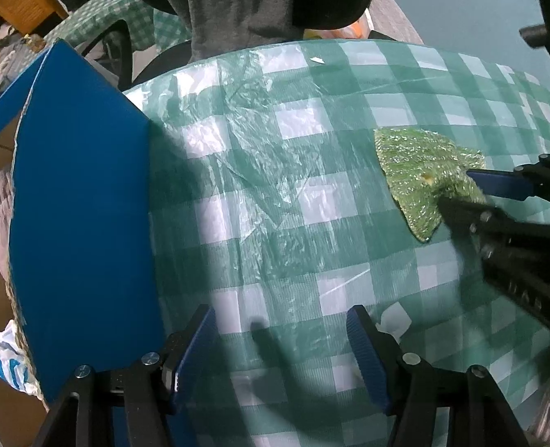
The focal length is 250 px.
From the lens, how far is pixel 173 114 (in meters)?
0.174

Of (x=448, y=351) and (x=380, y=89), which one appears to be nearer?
(x=448, y=351)

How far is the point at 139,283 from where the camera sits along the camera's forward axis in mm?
139

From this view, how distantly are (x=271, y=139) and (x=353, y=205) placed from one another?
0.232ft

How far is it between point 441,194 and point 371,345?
119mm

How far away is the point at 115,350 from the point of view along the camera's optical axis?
9.6 cm

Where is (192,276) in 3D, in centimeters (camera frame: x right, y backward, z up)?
(-5.5, -15.9, -3.5)

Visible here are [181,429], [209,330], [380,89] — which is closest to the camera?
[209,330]

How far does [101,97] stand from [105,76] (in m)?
1.162

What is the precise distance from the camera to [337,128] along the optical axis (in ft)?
0.540

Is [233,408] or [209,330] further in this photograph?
[233,408]

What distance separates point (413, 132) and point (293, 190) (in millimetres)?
102

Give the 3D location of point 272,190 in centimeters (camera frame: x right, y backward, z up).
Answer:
(-0.1, -16.2, 2.1)

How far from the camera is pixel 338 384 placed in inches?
5.65

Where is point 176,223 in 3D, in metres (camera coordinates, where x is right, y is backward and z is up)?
(-0.068, -0.164, 0.001)

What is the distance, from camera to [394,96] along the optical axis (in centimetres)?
16.6

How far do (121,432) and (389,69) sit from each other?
0.309 metres

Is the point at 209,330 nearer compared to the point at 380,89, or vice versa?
the point at 209,330

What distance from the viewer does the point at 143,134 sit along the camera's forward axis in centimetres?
16.5

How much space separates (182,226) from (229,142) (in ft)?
0.217

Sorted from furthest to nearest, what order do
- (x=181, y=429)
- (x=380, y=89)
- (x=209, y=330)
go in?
1. (x=380, y=89)
2. (x=181, y=429)
3. (x=209, y=330)

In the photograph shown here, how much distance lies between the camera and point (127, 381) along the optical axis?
58mm

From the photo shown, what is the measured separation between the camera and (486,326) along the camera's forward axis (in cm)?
13.8
